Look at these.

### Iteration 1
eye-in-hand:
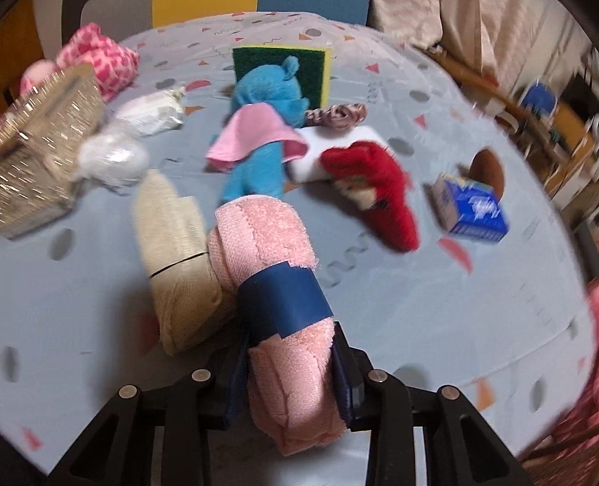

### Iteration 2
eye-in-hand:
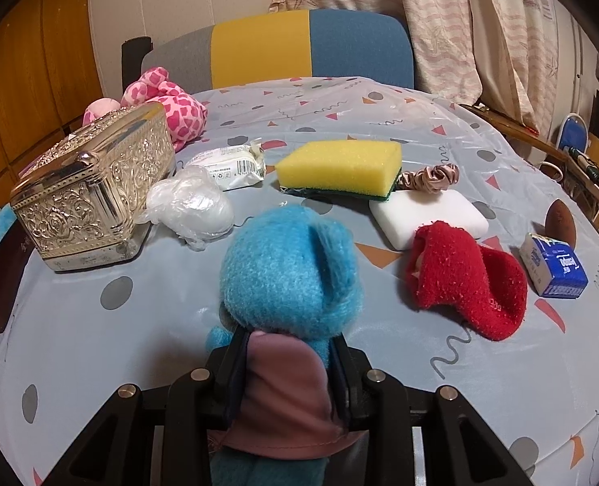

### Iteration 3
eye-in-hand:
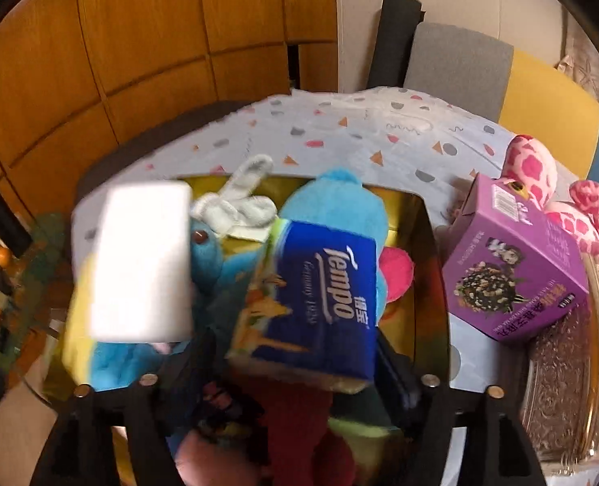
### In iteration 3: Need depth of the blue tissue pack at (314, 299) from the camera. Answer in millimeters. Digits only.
93

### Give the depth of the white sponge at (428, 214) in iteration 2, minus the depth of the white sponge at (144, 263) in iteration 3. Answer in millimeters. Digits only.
65

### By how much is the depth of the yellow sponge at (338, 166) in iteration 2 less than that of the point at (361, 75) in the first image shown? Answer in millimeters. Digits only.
127

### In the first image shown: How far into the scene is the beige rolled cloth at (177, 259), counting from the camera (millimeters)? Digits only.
114

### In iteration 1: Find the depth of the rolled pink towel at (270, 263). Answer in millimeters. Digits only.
107

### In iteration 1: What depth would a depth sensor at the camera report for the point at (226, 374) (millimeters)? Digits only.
75

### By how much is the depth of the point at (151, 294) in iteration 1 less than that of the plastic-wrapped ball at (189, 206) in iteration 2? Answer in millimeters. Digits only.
29

